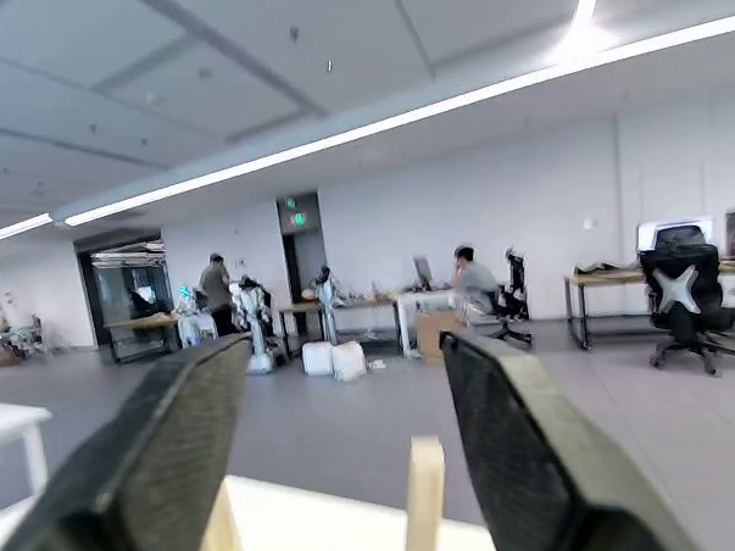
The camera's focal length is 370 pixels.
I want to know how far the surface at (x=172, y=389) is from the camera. 0.064 m.
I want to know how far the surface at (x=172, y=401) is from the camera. 0.062 m.
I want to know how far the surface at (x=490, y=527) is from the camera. 0.069 m.
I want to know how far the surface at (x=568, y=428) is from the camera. 0.058 m.
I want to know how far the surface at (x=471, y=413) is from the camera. 0.077 m.
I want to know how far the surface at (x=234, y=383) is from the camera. 0.084 m.
